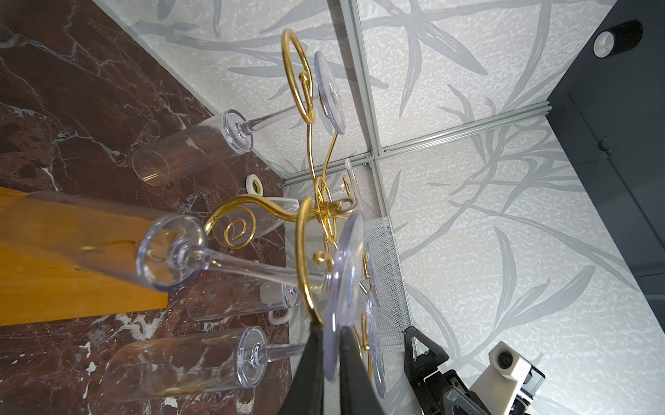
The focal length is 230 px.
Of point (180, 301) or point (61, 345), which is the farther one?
point (180, 301)

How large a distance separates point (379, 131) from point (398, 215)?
0.933ft

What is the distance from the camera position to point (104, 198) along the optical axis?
0.32 metres

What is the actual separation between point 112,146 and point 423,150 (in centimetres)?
85.7

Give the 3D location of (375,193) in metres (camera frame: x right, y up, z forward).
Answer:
(0.166, 0.046, 0.868)

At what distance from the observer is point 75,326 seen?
10.68 inches

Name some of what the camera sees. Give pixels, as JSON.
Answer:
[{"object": "wine glass", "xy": [344, 265]}]

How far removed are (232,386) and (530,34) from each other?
0.84m

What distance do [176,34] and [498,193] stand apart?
36.92 inches

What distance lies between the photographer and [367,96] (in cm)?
63.0

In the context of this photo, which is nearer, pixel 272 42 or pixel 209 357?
pixel 209 357

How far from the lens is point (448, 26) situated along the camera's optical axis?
516mm

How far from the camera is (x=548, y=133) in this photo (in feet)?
2.50

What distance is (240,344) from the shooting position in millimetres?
193

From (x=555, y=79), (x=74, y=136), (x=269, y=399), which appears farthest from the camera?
(x=555, y=79)

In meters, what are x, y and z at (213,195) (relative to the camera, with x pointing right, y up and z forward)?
(-0.269, 0.024, 0.534)

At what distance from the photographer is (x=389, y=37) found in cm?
52.3

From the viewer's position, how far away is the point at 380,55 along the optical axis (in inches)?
22.02
